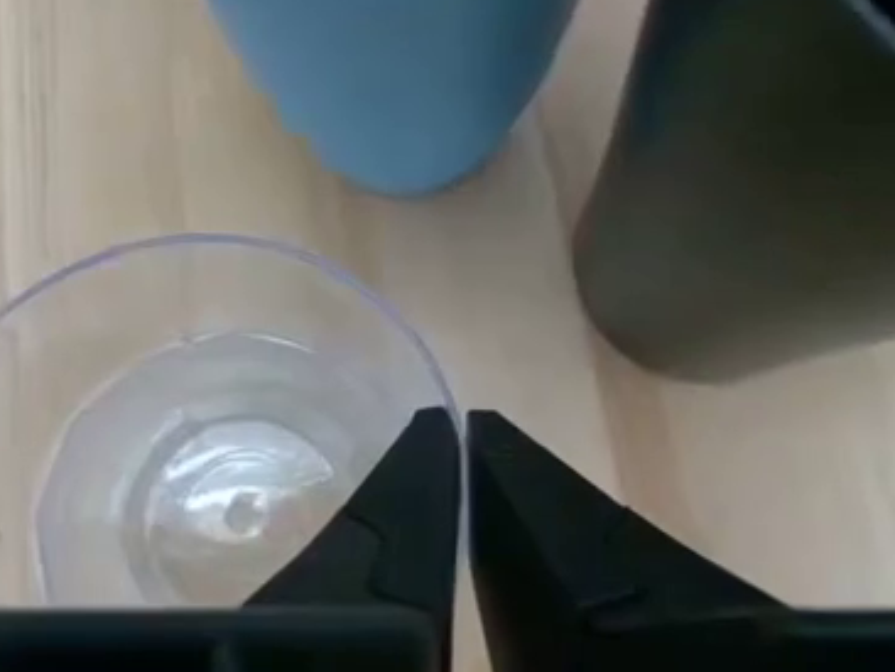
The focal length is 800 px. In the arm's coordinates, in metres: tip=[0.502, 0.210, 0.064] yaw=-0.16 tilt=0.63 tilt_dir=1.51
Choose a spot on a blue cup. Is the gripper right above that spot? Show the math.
Blue cup: pixel (381, 6)
Spot straight below the gripper: (461, 468)
Offset right in the picture: about -0.011 m
Offset up in the picture: about 0.056 m
Picture right, in the arm's axes = (cos(yaw), sin(yaw)) = (cos(-0.16), sin(-0.16)) = (0.987, -0.159)
Picture up, in the arm's axes = (-sin(yaw), cos(yaw)) = (0.159, 0.987)
Move = offset right * picture right + offset up * picture up = -0.011 * (0.987, -0.159) + 0.056 * (0.159, 0.987) = (-0.002, 0.057) m
Goal = tip + move = (0.502, 0.210) + (-0.002, 0.057) = (0.500, 0.267) m
Length of the move = sqrt((-0.002)^2 + 0.057^2) = 0.057 m
Lined up (within 0.02 m)? 0.057 >= 0.02, so no
